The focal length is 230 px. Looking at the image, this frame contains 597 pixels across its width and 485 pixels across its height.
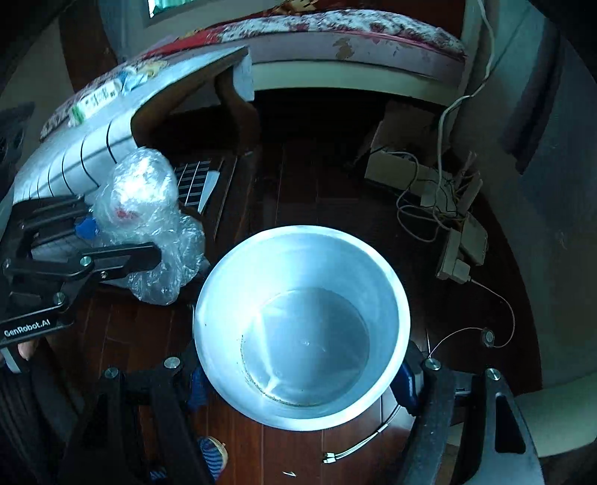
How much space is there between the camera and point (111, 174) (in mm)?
81

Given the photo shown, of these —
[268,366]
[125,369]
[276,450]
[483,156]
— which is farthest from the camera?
[483,156]

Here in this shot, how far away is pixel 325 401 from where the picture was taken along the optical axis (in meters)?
0.09

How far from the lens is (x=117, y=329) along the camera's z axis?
0.45 metres

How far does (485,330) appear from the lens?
41.5cm

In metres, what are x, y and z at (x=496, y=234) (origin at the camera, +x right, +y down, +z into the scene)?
(0.603, -0.069, 0.510)

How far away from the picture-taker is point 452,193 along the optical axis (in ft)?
1.96

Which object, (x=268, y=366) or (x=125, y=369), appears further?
(x=125, y=369)

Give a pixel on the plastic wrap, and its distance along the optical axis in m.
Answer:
(146, 216), 0.096 m

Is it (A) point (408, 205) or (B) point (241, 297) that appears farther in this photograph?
(A) point (408, 205)

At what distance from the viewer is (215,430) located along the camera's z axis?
1.141ft

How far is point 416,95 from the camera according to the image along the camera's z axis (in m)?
0.56

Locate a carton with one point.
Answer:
(97, 100)

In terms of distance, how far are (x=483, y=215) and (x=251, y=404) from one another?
81.8 centimetres

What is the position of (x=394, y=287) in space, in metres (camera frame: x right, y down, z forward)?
(0.037, 0.012, 0.084)

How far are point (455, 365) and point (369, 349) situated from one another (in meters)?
0.48

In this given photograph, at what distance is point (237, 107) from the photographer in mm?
514

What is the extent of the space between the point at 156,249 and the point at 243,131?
604 millimetres

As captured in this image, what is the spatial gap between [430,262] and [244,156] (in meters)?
0.62
